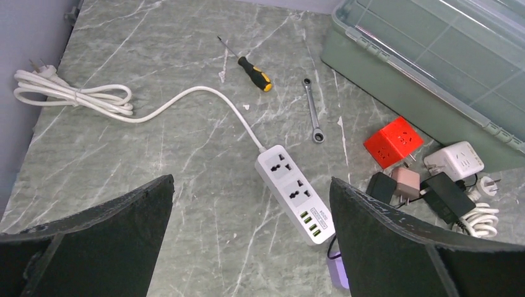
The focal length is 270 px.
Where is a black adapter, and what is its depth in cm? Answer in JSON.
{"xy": [449, 201], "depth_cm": 42.2}
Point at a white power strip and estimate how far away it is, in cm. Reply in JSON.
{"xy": [307, 210], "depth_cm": 39.4}
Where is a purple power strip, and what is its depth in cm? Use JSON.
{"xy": [336, 268], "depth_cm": 37.0}
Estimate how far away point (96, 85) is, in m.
0.45
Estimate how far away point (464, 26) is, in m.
0.35
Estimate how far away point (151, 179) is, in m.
0.40
